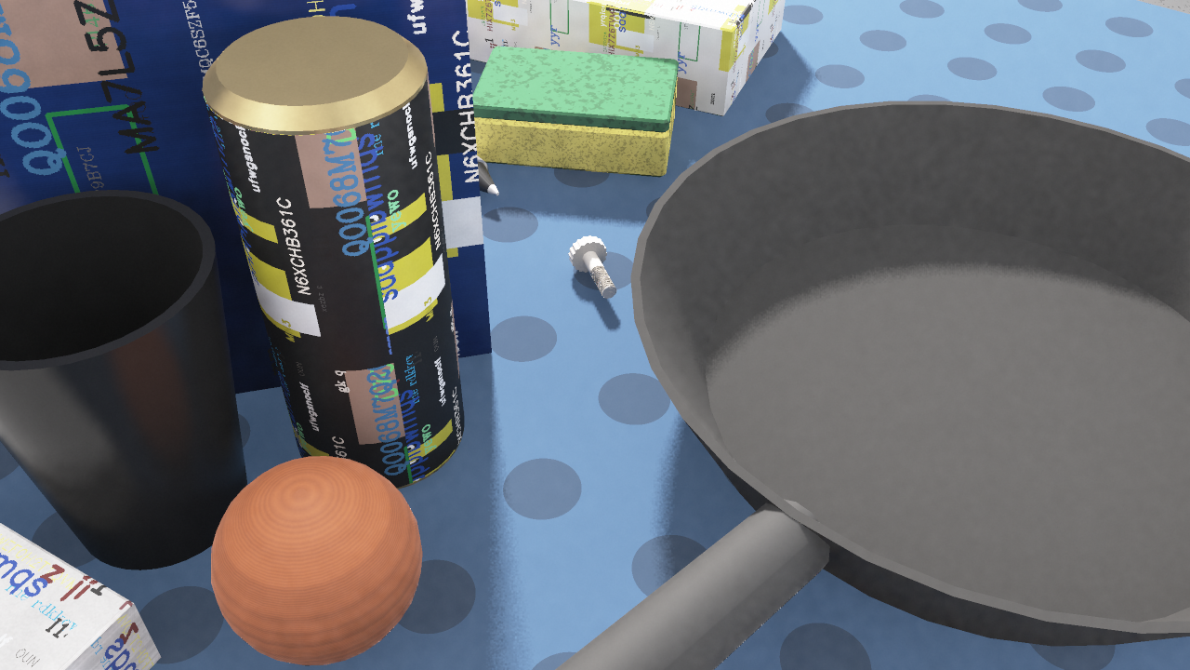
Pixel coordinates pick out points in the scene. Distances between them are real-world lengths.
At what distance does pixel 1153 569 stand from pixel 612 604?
0.512 ft

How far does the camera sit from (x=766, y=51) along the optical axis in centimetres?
54.0

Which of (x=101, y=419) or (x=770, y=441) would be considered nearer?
(x=101, y=419)

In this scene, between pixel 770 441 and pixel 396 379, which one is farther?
pixel 770 441

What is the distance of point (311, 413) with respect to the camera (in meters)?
0.298

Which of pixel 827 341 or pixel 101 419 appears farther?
pixel 827 341

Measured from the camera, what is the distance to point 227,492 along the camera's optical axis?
30.1 cm

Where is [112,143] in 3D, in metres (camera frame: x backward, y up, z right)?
(-0.283, 0.052, -0.131)

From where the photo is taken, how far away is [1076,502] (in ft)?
1.041

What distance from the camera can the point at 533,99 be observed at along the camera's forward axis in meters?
0.444

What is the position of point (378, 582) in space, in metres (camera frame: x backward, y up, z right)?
(-0.254, -0.060, -0.053)

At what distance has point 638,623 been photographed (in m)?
0.227

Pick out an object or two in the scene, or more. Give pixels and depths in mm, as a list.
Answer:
- cup [130, 398]: 250 mm
- sponge [575, 111]: 437 mm

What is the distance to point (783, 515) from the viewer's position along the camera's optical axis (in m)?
0.261

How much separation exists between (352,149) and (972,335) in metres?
0.237

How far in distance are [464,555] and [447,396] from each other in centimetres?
4.7

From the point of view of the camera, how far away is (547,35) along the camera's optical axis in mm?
502

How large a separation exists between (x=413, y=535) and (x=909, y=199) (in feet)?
0.833
